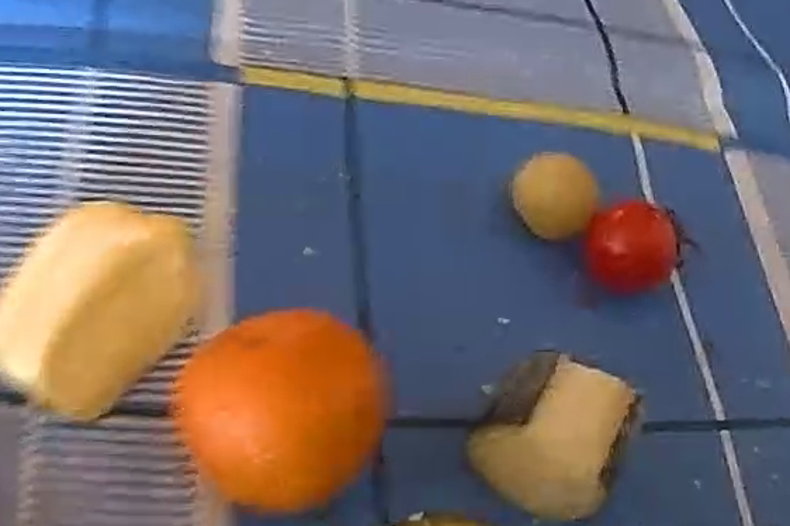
Query: To avoid crossing, the arm entering from the image's right edge should take which object, the cut wedge or the pale yellow fruit at (x=89, y=326)?
Result: The cut wedge
Query: If this image loads line by line from the bottom up, which of the red tomato at (x=630, y=245) or the cut wedge appears on screen first?
Result: The cut wedge
Query: Suppose the pale yellow fruit at (x=89, y=326) is to be moved into the cut wedge's column of the photo. Is the needed shift toward the right?
Result: Yes
